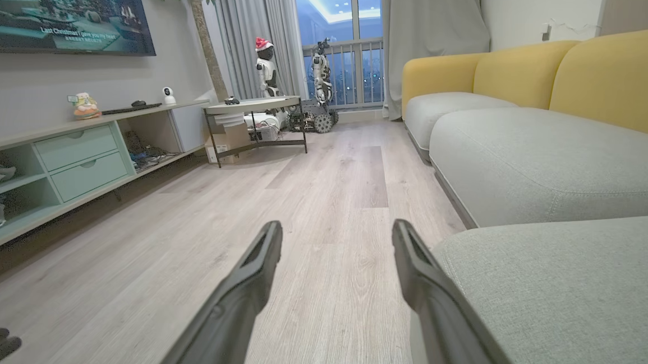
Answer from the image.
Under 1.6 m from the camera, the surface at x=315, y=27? no
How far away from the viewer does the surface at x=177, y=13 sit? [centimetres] 251.5 cm
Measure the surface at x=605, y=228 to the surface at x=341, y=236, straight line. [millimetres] 815 mm
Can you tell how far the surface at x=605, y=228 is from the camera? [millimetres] 367 mm
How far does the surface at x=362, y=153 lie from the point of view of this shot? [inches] 85.6 in
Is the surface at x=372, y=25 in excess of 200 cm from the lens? yes
